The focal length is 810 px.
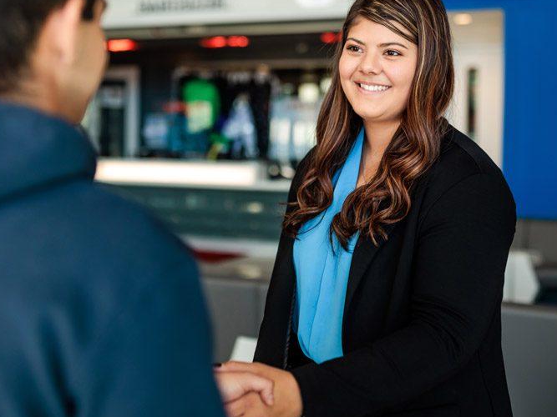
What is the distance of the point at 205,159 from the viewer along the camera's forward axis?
9028 mm

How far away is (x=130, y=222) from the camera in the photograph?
0.65 m

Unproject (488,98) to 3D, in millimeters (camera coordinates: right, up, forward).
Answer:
(1903, 997, 7386)

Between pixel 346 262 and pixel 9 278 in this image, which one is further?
pixel 346 262

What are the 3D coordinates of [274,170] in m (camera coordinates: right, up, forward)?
(-0.05, 0.40, 8.46)

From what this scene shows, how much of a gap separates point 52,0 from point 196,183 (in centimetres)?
746

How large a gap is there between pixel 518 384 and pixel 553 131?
3551 mm

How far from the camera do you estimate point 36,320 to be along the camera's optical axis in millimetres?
616

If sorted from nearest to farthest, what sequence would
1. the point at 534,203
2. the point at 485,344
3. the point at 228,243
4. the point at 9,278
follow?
the point at 9,278, the point at 485,344, the point at 534,203, the point at 228,243

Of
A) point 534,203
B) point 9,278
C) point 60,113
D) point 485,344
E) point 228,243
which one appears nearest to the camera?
point 9,278

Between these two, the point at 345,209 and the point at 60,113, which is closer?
the point at 60,113

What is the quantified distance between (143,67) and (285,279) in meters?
8.61

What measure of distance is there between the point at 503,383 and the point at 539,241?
5.46 m

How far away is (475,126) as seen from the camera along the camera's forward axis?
24.2 ft

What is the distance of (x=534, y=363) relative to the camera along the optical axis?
338 centimetres

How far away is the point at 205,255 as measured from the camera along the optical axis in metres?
6.42

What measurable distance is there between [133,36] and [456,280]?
6.98 meters

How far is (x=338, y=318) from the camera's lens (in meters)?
1.52

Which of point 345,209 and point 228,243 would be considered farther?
point 228,243

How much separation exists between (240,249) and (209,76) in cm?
270

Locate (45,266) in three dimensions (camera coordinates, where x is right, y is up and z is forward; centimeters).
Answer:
(-18, -5, 62)

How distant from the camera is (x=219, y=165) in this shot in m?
8.20

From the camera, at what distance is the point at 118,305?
62 centimetres
